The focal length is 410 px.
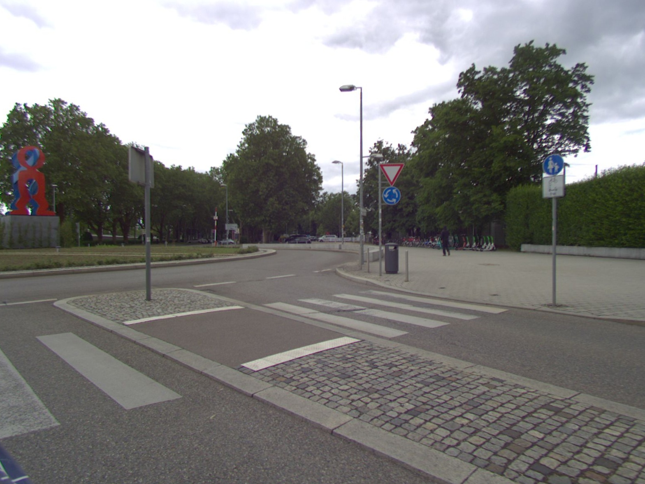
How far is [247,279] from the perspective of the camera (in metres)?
14.6

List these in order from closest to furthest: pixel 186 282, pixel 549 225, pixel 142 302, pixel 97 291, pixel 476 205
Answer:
pixel 142 302
pixel 97 291
pixel 186 282
pixel 549 225
pixel 476 205

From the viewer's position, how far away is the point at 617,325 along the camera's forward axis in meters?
6.67

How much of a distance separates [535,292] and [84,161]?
6733 centimetres

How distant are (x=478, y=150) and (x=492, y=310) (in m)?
25.3

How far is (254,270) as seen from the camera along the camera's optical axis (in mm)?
17969

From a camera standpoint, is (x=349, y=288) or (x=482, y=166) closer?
(x=349, y=288)

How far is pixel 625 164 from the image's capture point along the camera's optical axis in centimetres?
1923

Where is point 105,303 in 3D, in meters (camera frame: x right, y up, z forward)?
(-4.89, -1.35, 9.11)

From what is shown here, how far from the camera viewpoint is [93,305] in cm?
897

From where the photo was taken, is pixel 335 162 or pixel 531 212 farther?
pixel 335 162

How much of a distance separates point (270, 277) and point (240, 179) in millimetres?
51094

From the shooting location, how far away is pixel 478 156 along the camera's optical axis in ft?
99.1

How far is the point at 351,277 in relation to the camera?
45.2ft

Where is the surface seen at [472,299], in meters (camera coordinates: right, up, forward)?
(3.38, -1.25, 9.38)

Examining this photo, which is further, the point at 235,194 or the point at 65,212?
the point at 65,212

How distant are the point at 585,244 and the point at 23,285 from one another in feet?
80.8

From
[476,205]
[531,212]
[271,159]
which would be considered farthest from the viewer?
[271,159]

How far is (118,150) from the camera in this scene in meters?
77.4

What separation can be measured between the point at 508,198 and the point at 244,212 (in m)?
46.1

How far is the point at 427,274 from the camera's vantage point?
13895mm

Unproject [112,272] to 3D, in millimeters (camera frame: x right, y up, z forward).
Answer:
(-8662, -1224, 16734)

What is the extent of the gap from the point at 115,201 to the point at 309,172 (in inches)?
1487
